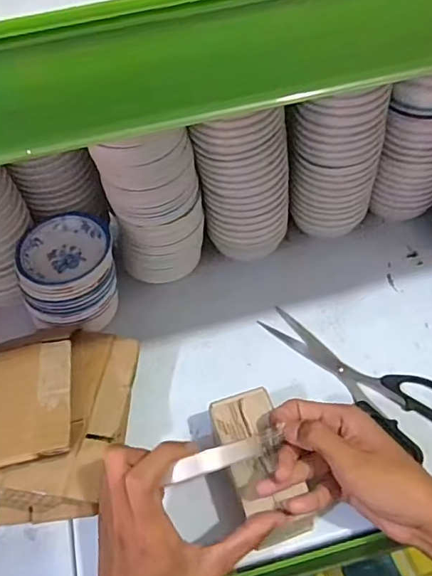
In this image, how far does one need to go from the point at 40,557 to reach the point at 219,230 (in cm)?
34.3

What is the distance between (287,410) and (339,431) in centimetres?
4.0

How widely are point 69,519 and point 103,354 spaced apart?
137 millimetres

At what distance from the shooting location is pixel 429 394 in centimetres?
45.7

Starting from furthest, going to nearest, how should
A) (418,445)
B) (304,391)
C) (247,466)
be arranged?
(304,391), (418,445), (247,466)

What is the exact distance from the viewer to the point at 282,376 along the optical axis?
0.481m

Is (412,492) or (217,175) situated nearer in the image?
(412,492)

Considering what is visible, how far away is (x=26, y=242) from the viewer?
47.4cm

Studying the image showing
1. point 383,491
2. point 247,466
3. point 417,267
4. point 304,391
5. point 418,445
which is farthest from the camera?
point 417,267

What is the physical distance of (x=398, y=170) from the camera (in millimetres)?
544

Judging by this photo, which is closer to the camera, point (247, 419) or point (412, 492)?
point (412, 492)

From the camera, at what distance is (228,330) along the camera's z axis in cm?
51.7

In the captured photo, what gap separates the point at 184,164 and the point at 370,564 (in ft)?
1.411

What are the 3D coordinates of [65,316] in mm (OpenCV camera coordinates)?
(-140, 26, 461)

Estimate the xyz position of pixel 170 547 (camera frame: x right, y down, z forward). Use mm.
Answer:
(-27, 153, 293)

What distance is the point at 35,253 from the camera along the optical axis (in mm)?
473

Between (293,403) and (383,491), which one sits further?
(293,403)

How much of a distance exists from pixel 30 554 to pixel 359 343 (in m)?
0.346

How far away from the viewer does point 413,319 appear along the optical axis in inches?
20.35

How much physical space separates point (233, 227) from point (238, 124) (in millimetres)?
121

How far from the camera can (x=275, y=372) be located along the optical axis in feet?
1.589

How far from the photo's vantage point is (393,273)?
0.558 metres

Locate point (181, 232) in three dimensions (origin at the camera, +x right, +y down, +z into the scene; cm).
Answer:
(-3.6, -5.6, 50.7)
